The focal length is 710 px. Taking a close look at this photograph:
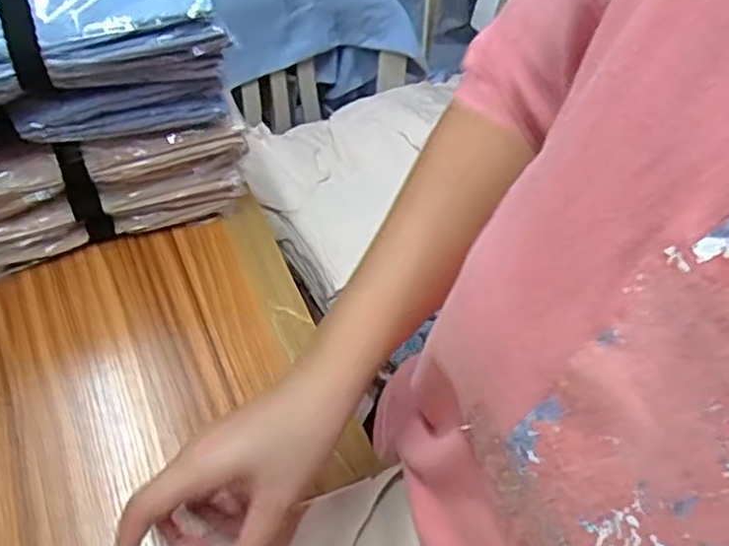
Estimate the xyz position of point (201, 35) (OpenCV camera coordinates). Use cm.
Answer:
(-10.6, -15.3, 44.7)

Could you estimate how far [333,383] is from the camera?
0.368m

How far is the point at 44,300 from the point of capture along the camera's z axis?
0.520 meters

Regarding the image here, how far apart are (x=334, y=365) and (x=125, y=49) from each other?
24.0 cm

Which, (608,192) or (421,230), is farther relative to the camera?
(421,230)

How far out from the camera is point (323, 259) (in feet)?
2.678

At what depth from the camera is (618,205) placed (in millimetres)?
210

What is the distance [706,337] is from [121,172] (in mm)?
426

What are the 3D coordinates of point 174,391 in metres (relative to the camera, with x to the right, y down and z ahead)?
(-0.135, 0.084, 0.489)

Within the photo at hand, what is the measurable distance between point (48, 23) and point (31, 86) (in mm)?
43

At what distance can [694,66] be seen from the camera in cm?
19.6

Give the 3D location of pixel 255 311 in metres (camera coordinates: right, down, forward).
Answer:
(-0.085, 0.030, 0.536)

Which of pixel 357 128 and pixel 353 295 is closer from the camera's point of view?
pixel 353 295

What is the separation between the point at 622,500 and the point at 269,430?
0.628 feet

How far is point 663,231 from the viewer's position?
0.204m

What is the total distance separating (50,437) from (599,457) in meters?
0.374

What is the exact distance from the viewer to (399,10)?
1.106m

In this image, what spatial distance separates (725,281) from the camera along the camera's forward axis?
19.4 centimetres

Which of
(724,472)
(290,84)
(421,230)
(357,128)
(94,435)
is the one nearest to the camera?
(724,472)

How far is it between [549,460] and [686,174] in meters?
0.093

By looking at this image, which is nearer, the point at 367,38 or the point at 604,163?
the point at 604,163

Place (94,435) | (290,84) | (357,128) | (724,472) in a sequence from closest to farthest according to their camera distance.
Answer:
(724,472) → (94,435) → (357,128) → (290,84)

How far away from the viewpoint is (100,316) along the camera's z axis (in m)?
0.516
